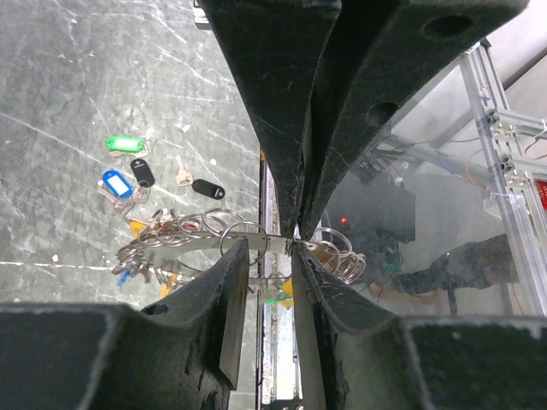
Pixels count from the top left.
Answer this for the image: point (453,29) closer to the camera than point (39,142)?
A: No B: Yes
B: Yes
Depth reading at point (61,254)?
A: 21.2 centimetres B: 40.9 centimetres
B: 40.9 centimetres
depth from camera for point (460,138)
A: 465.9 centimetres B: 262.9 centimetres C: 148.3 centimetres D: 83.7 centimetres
D: 83.7 centimetres
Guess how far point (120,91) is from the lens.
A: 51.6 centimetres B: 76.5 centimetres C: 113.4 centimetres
A: 51.6 centimetres
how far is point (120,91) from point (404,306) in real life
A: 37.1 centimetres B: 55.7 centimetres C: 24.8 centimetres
B: 55.7 centimetres
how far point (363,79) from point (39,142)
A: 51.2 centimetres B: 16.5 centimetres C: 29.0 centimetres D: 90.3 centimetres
A: 51.2 centimetres
